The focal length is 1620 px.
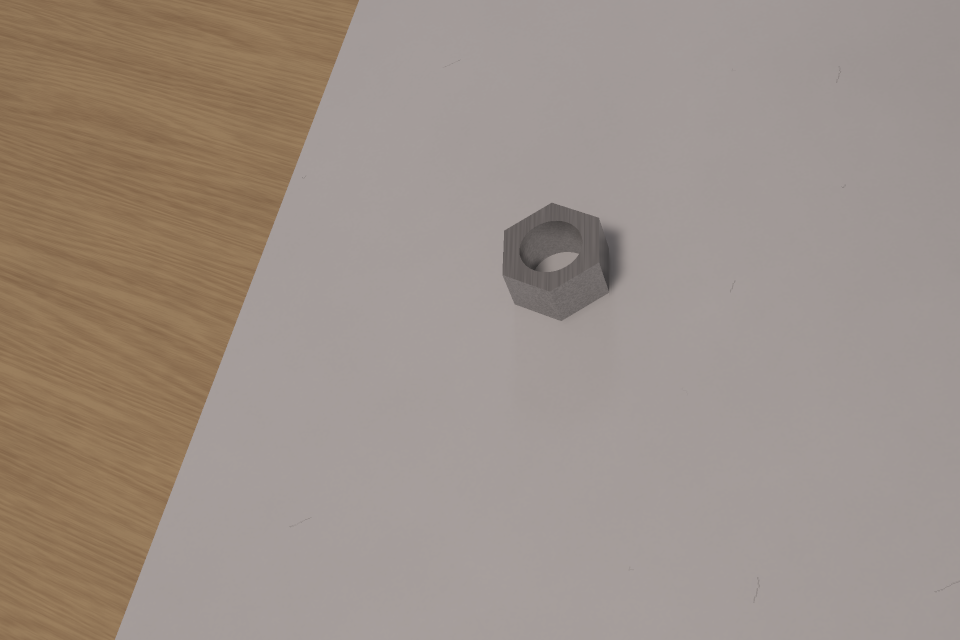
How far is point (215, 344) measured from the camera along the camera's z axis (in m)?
0.71

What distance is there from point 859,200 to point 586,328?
5.9 cm

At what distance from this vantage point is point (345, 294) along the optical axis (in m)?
0.34

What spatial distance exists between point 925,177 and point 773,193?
0.03 meters

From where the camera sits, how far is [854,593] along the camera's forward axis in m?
0.27

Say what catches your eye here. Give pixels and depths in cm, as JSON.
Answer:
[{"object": "nut", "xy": [548, 241], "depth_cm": 32.5}]

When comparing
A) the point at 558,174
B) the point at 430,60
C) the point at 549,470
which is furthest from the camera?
the point at 430,60

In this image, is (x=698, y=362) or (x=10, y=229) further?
(x=10, y=229)

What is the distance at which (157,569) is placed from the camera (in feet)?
1.01

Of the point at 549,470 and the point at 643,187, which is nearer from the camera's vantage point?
the point at 549,470

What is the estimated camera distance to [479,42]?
0.37m

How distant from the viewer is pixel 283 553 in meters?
0.30

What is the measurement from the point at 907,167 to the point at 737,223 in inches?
1.37

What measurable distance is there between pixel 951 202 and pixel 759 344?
47mm

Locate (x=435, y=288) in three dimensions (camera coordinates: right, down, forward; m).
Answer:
(-0.009, -0.006, 0.331)

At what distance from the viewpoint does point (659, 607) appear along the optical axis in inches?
10.90

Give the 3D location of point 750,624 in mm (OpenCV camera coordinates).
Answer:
(45, 51, 271)

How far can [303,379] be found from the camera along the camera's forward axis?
1.071ft
